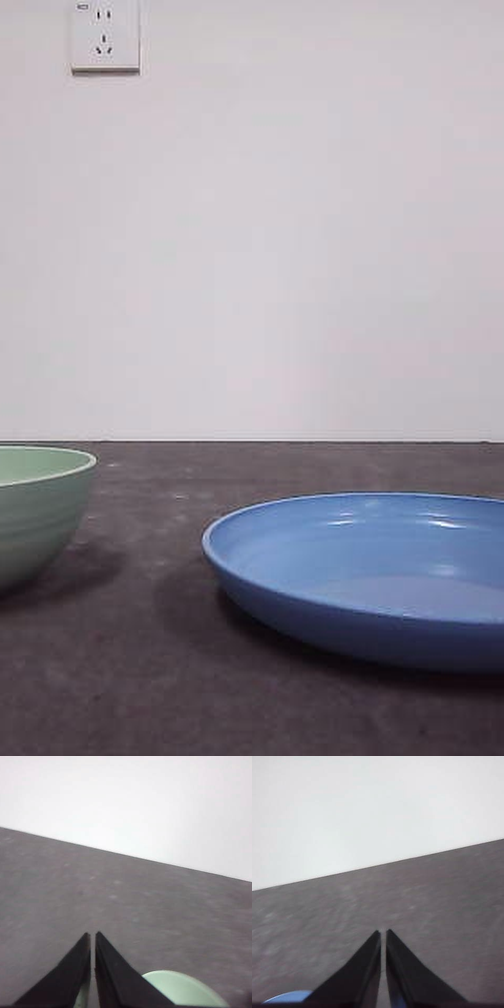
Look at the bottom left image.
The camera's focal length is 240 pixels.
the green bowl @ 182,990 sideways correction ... right by 11.3 centimetres
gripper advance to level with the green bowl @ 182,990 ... 13.5 centimetres
